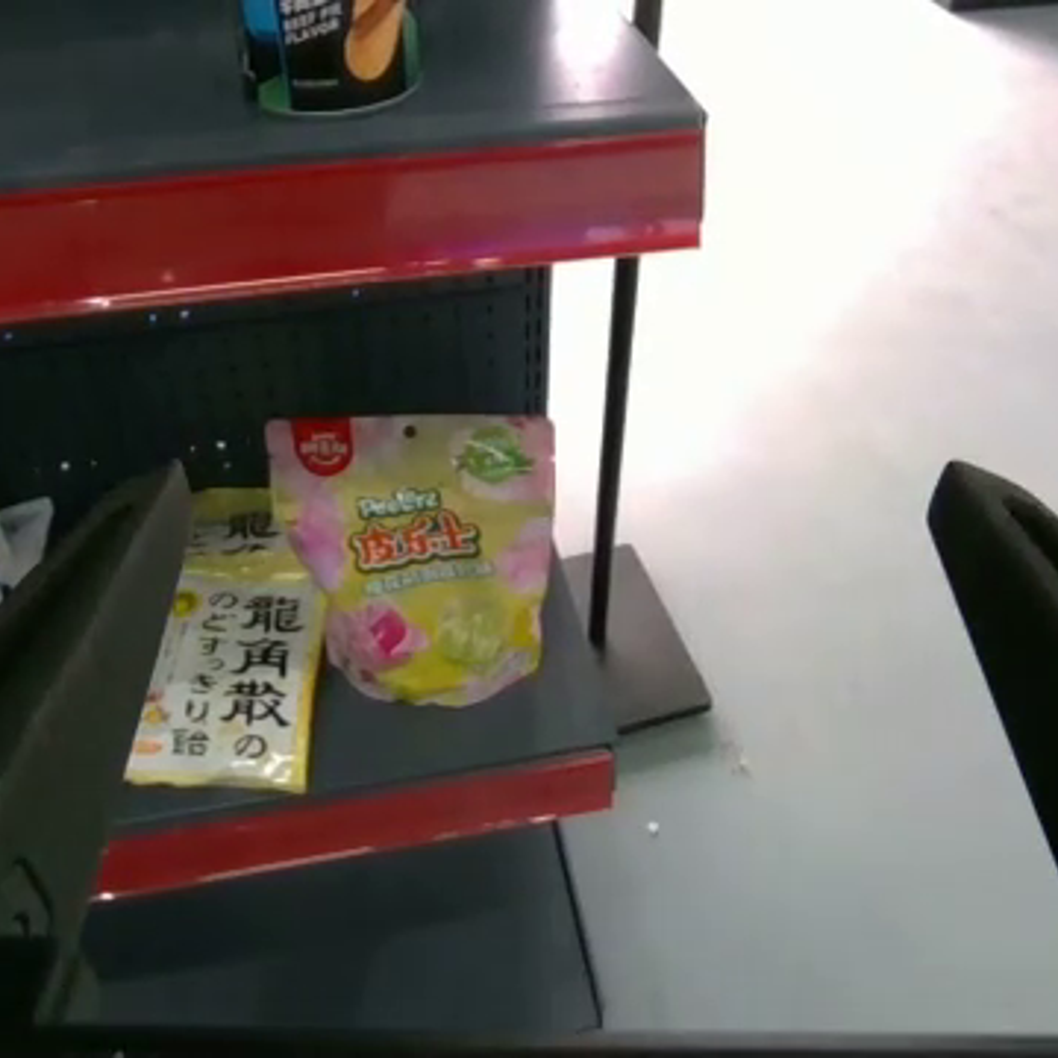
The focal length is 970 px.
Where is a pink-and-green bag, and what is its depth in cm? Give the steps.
Location: (421, 559)
Endpoints: (301, 559), (553, 559)
Span in pixels = 553 - 301 = 252 px
True span ≈ 15.8 cm
Depth = focal length * true span / span in pixels = 970 * 15.8 / 252 = 60.8 cm
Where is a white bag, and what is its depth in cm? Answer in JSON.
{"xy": [242, 677], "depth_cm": 65.5}
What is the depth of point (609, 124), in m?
0.328
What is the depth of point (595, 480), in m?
1.613
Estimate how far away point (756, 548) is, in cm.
149.2
